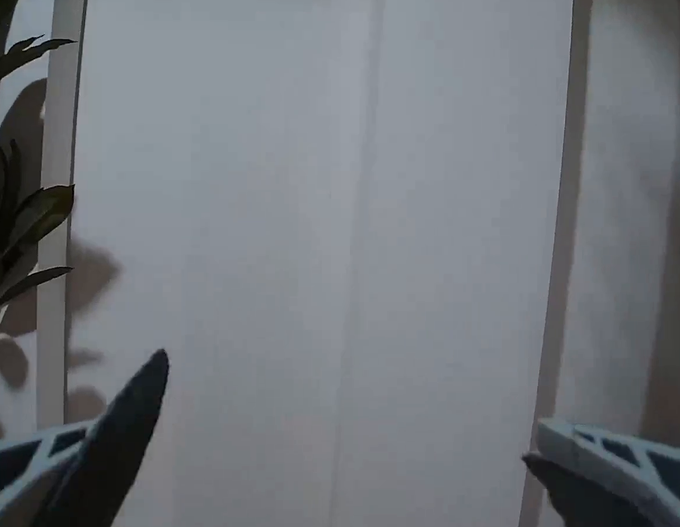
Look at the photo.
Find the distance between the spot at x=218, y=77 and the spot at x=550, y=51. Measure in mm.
881
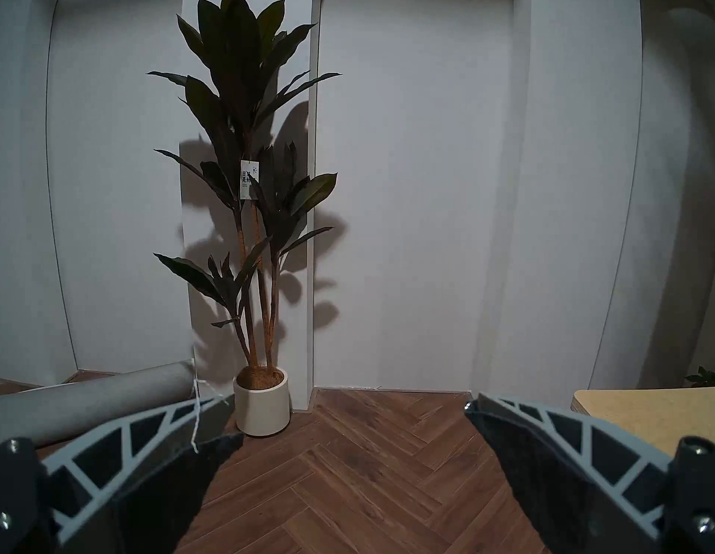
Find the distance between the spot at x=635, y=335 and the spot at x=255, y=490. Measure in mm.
1903
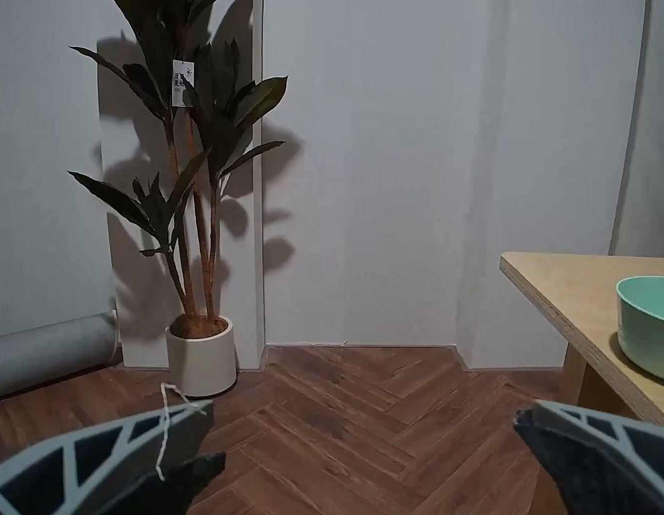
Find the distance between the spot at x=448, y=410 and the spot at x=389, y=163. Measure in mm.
900
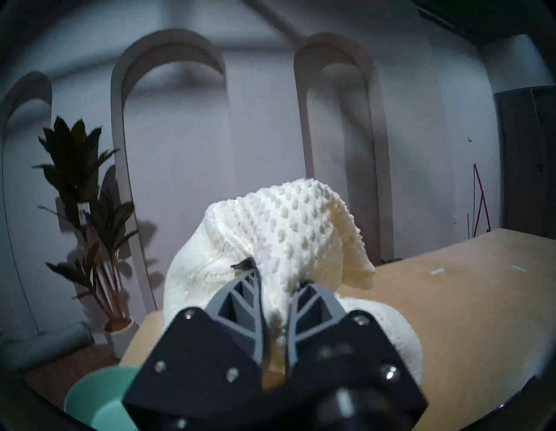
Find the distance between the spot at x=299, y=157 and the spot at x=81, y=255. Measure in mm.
1675
